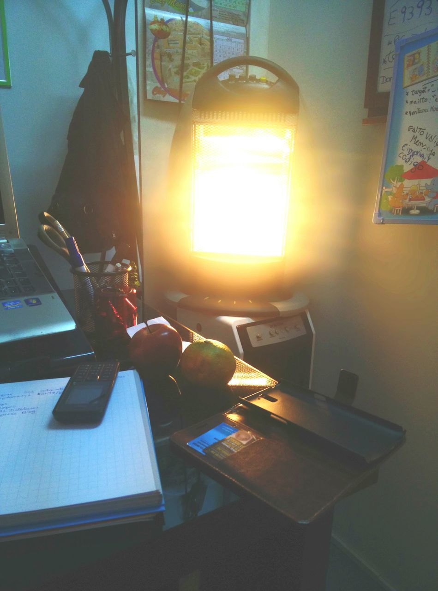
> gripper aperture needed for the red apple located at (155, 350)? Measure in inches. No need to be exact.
3 inches
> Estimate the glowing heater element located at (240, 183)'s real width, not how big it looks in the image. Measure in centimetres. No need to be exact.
19 centimetres
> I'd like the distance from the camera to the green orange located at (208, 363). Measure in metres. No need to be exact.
0.60 metres
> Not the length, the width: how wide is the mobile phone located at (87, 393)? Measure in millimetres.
49 millimetres
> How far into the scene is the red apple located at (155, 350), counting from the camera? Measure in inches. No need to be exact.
24 inches
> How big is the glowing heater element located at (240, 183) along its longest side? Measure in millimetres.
275 millimetres
